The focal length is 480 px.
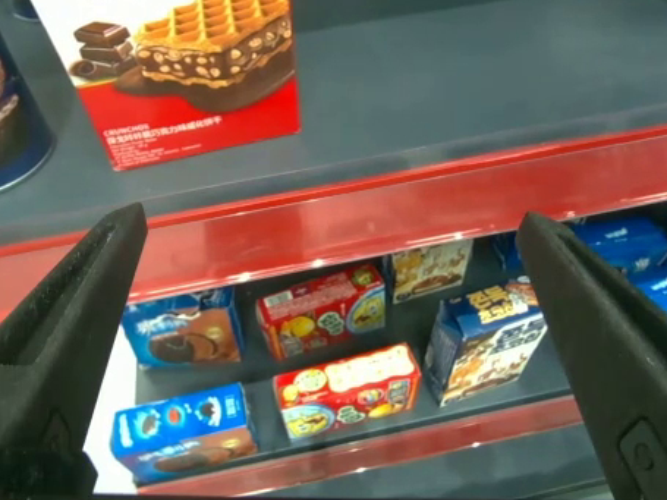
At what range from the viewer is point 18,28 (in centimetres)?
32.5

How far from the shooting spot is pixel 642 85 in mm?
263

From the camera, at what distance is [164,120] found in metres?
0.221

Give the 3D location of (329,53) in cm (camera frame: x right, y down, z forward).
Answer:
(-0.3, -11.9, 29.1)

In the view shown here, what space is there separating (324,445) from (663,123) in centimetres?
43.0

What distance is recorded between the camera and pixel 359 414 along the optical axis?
0.533m

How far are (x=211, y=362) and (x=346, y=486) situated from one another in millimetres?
221

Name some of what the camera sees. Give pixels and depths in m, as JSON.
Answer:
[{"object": "red shelf lip", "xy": [412, 203], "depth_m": 0.234}]

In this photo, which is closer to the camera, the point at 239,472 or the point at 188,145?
the point at 188,145

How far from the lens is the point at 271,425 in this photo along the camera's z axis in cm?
54.1

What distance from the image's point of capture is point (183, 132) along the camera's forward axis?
0.748 feet

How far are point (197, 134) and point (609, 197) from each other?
0.687 ft

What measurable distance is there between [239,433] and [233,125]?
35.9cm

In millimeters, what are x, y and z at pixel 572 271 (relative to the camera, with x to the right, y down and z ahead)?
(50, 5, 106)

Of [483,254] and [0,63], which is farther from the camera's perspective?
[483,254]

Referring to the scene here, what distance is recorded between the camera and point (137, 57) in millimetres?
197

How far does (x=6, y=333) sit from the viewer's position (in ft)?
0.257

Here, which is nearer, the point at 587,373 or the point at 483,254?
the point at 587,373
